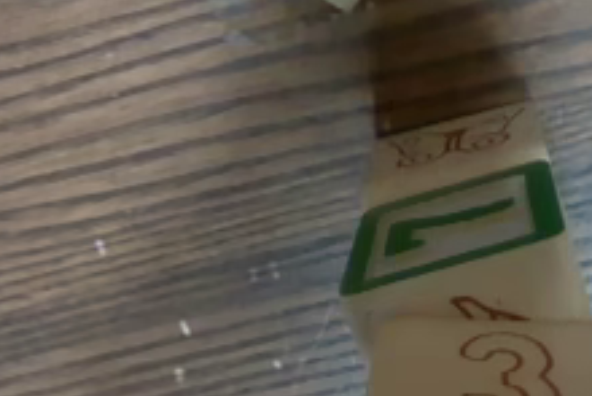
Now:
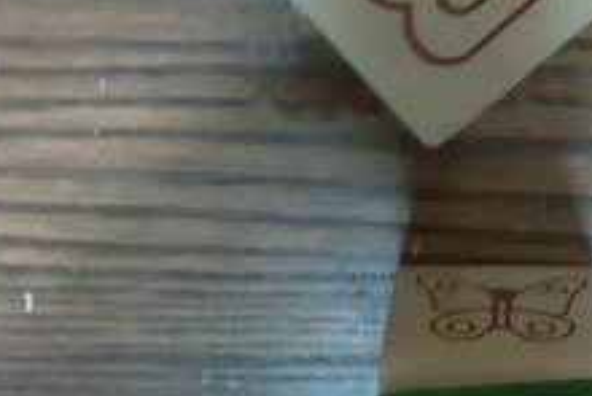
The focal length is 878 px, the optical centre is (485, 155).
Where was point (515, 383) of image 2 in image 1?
[463, 180]
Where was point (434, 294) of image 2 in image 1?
[401, 147]
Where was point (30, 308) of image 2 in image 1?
[104, 252]
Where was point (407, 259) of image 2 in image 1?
[381, 134]
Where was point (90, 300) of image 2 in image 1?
[147, 233]
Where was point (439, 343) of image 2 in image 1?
[404, 170]
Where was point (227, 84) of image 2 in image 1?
[202, 29]
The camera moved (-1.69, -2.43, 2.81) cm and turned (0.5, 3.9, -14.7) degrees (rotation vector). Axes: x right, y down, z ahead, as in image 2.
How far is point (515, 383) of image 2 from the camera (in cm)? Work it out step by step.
In image 1: (463, 180)
Lens distortion: small
With the camera's turn undone = (463, 180) rotated by (-0.5, -3.9, 14.7) degrees = (397, 174)
Parallax in y = 174 - 383 = -209 px
Pixels from centre = 174 - 155 = 19 px
Depth = (focal length * move down - pixels from centre * move ahead) / parallax = (878 * (-2.43) - 19 * 2.81) / (-209) = (-2133.54 - 53.39) / (-209) = -2186.93 / (-209) = 10.5 cm
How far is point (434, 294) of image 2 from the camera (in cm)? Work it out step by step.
In image 1: (401, 147)
Lens distortion: small
With the camera's turn undone = (401, 147) rotated by (-0.5, -3.9, 14.7) degrees = (345, 126)
Parallax in y = 126 - 294 = -168 px
Pixels from centre = 126 - 155 = -29 px
Depth = (focal length * move down - pixels from centre * move ahead) / parallax = (878 * (-2.43) - (-29) * 2.81) / (-168) = (-2133.54 - (-81.49)) / (-168) = -2052.05 / (-168) = 12.2 cm
